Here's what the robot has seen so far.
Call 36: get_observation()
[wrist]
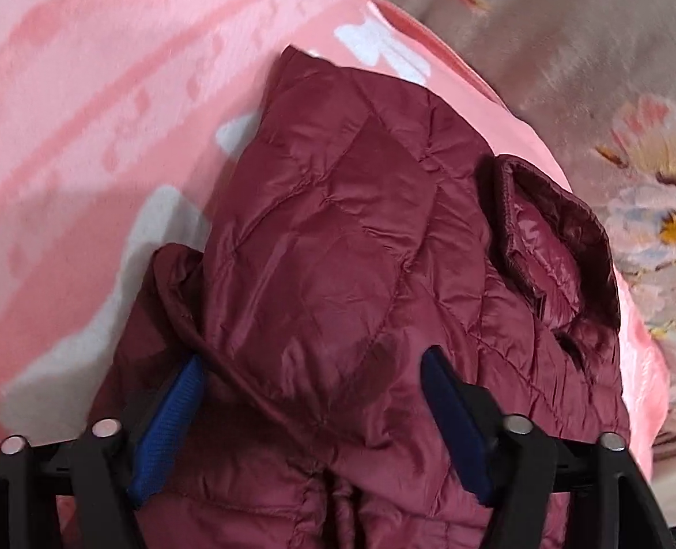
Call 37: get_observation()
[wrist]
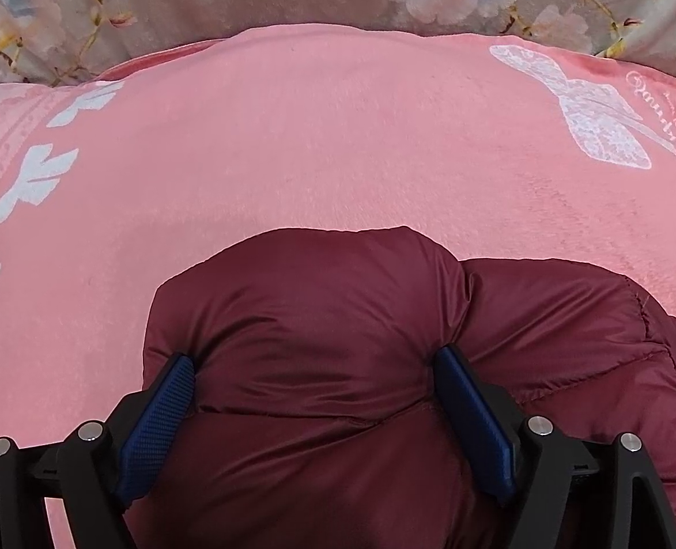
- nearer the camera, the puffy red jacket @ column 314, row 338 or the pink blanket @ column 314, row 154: the puffy red jacket
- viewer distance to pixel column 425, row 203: 212 mm
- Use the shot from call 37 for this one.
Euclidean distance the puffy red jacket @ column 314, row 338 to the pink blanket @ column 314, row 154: 178 mm
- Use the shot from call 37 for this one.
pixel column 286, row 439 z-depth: 91 mm
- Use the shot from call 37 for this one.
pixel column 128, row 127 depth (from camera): 285 mm
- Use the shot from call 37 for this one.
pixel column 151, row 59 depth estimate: 382 mm
